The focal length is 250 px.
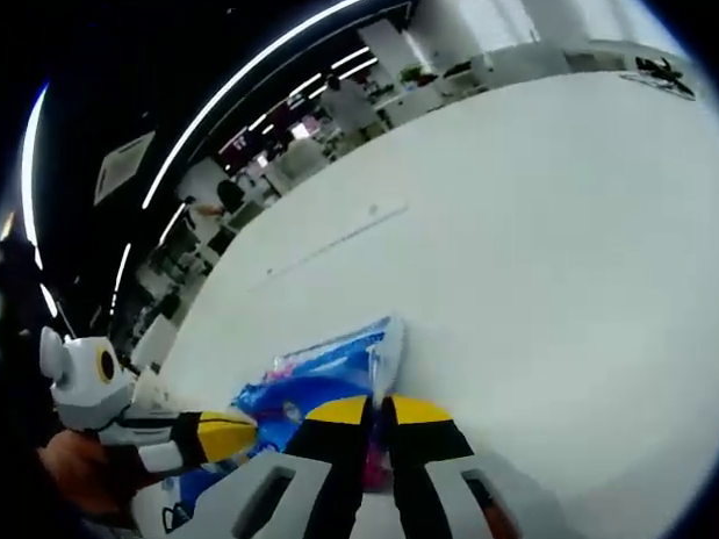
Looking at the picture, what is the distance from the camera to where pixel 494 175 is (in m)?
0.23

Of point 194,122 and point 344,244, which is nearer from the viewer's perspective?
point 344,244

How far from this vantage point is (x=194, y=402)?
0.27 m

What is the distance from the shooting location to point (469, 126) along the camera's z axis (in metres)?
0.39

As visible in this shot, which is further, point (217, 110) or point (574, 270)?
point (217, 110)

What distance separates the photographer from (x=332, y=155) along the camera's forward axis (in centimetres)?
252.0

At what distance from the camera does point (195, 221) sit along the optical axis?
2.57 meters

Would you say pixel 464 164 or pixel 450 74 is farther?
pixel 450 74

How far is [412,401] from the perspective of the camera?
3.82 inches

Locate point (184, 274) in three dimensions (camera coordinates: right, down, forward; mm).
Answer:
(-3676, 63, 4227)

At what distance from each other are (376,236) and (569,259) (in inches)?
7.88

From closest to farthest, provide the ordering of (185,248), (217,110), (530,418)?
1. (530,418)
2. (217,110)
3. (185,248)

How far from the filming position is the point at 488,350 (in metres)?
0.12

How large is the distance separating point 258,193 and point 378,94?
3.45m

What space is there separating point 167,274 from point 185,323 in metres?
4.96

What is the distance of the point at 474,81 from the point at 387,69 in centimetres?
260.3

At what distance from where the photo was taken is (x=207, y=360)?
0.33m

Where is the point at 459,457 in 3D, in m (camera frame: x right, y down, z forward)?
(0.031, 0.059, 0.057)

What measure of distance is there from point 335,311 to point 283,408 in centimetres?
10.2

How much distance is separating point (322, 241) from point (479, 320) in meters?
0.27

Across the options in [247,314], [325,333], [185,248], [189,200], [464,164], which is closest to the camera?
[325,333]

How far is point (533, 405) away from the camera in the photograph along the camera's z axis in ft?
0.27

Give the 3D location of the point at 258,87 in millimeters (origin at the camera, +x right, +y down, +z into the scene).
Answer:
(-2080, -3681, 3678)
